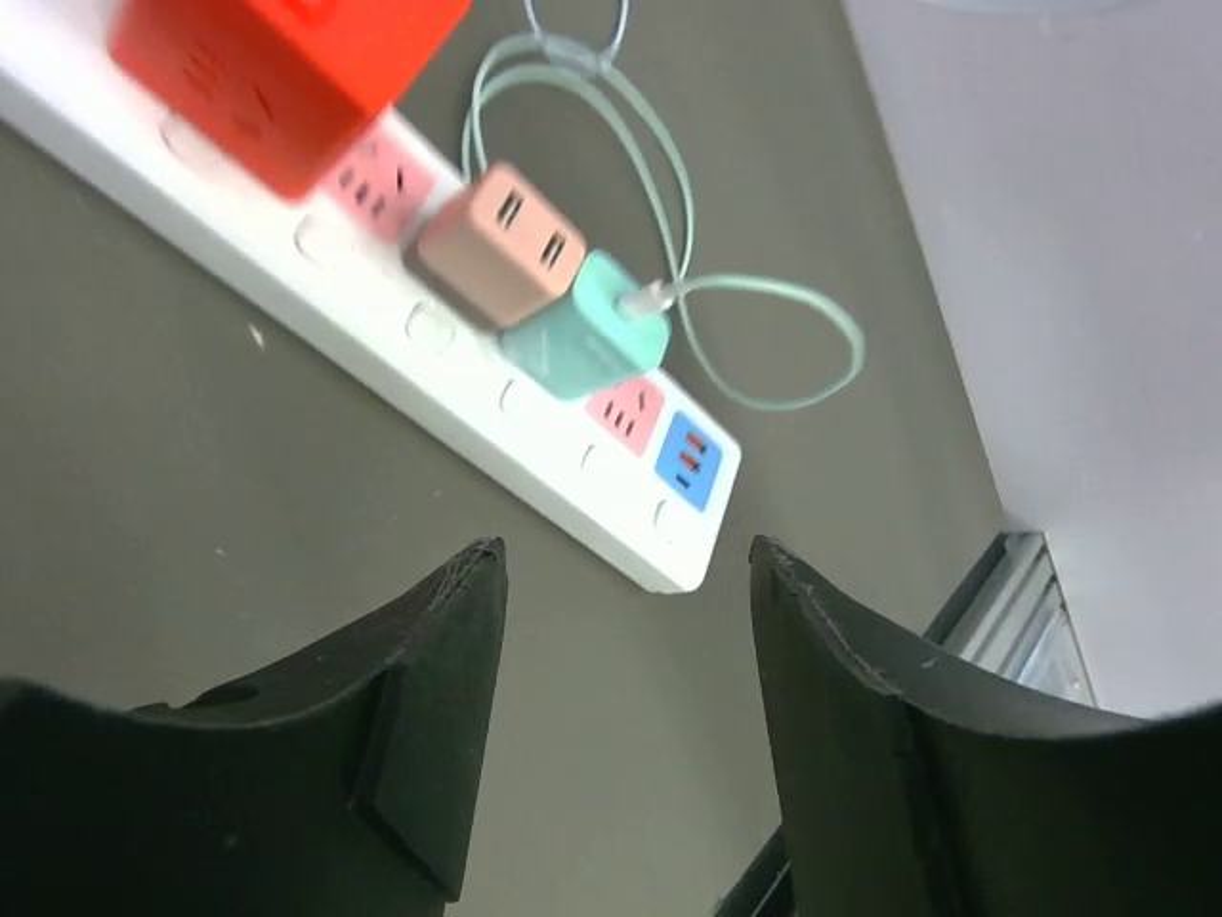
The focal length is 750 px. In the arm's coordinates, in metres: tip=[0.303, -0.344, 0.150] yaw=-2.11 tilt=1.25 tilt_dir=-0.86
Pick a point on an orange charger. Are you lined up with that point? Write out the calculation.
Orange charger: at (281, 81)
Going straight down, the gripper lands at: (349, 593)
Offset right in the image ~ -0.059 m
Offset up in the image ~ 0.118 m
Image right, in the arm's axes = (cos(yaw), sin(yaw)) = (cos(-2.11), sin(-2.11)) = (-0.513, -0.858)
Image up, in the arm's axes = (-sin(yaw), cos(yaw)) = (0.858, -0.513)
Move = offset right * image right + offset up * image up = -0.059 * (-0.513, -0.858) + 0.118 * (0.858, -0.513) = (0.132, -0.010) m
Target = tip + move = (0.303, -0.344) + (0.132, -0.010) = (0.435, -0.354) m
Length of the move = sqrt(0.132**2 + (-0.010)**2) = 0.132 m
Lined up (within 0.02 m)? 0.132 >= 0.02, so no
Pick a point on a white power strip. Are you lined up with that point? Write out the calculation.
White power strip: at (325, 277)
Going straight down, the gripper lands at: (349, 593)
Offset right in the image ~ -0.029 m
Offset up in the image ~ 0.093 m
Image right, in the arm's axes = (cos(yaw), sin(yaw)) = (cos(-2.11), sin(-2.11)) = (-0.513, -0.858)
Image up, in the arm's axes = (-sin(yaw), cos(yaw)) = (0.858, -0.513)
Move = offset right * image right + offset up * image up = -0.029 * (-0.513, -0.858) + 0.093 * (0.858, -0.513) = (0.095, -0.023) m
Target = tip + move = (0.303, -0.344) + (0.095, -0.023) = (0.398, -0.367) m
Length of the move = sqrt(0.095**2 + (-0.023)**2) = 0.098 m
Lined up (within 0.02 m)? 0.098 >= 0.02, so no
